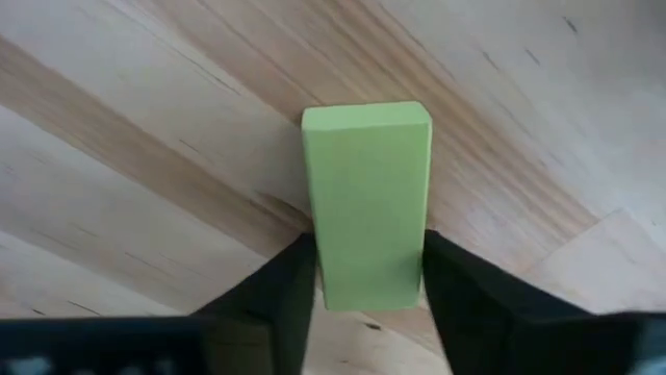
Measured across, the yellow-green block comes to 28 mm.
